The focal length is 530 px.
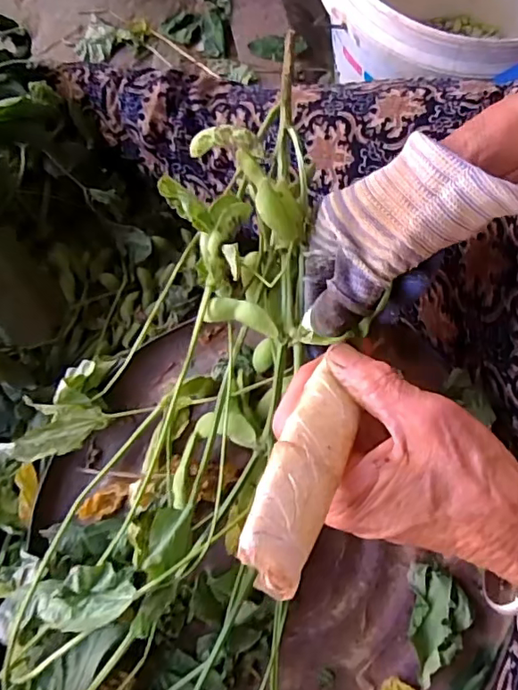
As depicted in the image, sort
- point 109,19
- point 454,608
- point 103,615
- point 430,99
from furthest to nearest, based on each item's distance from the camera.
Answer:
point 109,19
point 430,99
point 454,608
point 103,615

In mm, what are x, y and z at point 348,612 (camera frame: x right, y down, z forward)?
(55, 146, 310)

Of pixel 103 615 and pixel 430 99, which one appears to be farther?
pixel 430 99

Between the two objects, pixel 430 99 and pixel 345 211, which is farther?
pixel 430 99

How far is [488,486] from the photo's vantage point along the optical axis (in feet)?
0.64

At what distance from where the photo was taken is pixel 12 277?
1.423 ft

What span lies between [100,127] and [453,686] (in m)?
0.54

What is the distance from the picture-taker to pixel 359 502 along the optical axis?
0.695 feet

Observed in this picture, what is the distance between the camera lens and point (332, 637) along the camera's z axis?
310 mm

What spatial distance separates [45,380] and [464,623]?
340 mm

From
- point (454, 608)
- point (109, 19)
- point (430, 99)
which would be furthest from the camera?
point (109, 19)

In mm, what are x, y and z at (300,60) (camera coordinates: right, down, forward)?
(63, -409, 715)

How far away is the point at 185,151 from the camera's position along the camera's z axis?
456 millimetres

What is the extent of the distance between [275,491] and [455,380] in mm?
154

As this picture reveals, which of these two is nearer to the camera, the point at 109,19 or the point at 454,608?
the point at 454,608

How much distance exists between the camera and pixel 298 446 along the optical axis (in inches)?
8.16

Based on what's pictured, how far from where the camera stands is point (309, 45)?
2.364 ft

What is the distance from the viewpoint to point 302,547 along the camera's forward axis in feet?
0.60

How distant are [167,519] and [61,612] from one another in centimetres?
5.3

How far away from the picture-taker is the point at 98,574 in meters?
0.27

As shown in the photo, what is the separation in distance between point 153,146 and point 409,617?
1.326 feet

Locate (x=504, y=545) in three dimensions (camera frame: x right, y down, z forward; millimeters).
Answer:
(95, 75, 194)

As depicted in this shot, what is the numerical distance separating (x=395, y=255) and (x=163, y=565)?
6.99 inches
